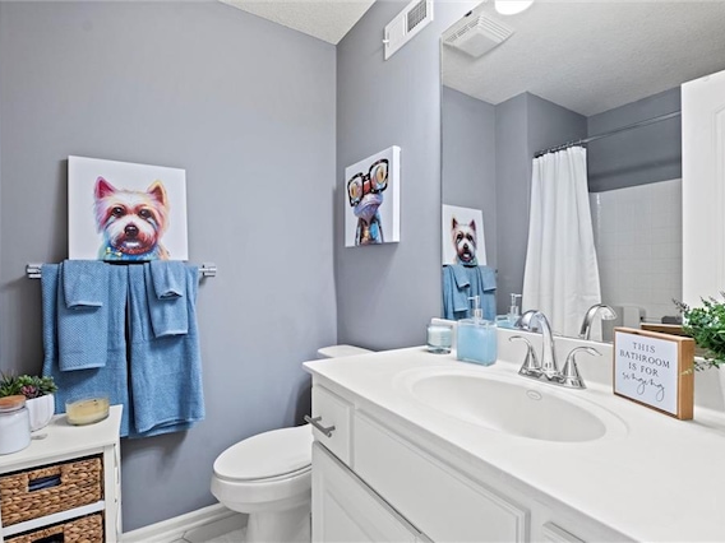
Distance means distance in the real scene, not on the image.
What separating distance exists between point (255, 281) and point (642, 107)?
1.57 m

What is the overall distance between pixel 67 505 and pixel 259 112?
1.71 m

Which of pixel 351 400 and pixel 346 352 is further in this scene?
pixel 346 352

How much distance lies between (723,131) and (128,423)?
198 cm

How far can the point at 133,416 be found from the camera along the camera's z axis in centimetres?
149

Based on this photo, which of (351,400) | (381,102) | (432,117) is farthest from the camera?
(381,102)

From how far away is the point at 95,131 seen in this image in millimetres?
1511

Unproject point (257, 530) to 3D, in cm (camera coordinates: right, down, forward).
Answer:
(-40, 97, 142)

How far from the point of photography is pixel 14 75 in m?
1.38

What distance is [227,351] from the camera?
1.77 meters

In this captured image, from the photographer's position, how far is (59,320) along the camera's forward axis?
4.45 feet

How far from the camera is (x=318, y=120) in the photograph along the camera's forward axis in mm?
2060

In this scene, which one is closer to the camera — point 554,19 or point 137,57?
point 554,19

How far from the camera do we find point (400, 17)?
1604 mm

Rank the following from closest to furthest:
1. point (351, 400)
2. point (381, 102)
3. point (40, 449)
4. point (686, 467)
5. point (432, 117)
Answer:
1. point (686, 467)
2. point (351, 400)
3. point (40, 449)
4. point (432, 117)
5. point (381, 102)

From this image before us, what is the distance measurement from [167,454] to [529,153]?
1825mm

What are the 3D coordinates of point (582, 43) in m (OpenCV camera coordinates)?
(0.59, -0.61, 1.03)

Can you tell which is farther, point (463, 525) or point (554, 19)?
point (554, 19)

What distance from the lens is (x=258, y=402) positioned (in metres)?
1.85

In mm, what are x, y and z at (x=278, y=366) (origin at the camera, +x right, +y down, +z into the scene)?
(-422, 479, 1903)

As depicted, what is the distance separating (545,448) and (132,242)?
1585mm

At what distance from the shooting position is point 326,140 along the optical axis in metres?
2.08

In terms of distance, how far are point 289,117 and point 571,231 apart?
1.49 metres
